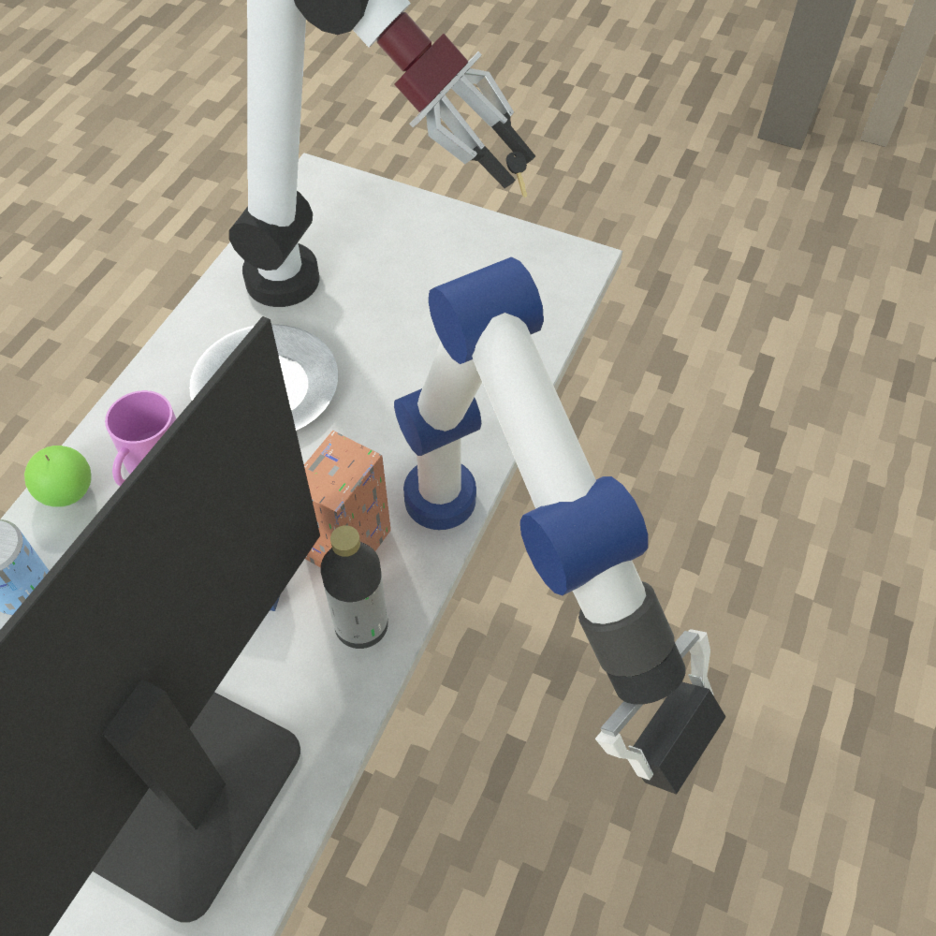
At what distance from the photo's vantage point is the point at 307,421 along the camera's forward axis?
1.36 metres

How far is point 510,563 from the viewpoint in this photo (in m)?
2.25

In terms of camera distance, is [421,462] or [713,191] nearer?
[421,462]

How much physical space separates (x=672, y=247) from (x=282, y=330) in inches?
65.40

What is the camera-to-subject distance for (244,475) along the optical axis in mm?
909

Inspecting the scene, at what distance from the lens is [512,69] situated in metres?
3.28

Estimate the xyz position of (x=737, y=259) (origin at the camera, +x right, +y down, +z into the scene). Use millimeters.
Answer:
(751, -581, 2794)

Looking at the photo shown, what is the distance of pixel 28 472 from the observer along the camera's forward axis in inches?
49.48

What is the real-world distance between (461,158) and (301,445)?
443 millimetres

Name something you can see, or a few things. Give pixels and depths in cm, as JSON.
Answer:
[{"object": "box", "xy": [347, 492], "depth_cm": 111.5}, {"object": "bottle", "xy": [354, 590], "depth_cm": 107.3}]

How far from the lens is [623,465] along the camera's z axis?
7.879 feet

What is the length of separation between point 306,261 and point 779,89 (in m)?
2.00

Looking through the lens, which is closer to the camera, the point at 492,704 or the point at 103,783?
the point at 103,783

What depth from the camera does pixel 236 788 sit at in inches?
42.94

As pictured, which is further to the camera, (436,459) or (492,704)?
(492,704)

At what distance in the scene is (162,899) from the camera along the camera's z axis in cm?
102.7

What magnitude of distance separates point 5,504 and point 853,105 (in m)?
2.75

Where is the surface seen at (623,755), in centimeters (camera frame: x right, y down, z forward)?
(13.0, 24.1, 83.7)
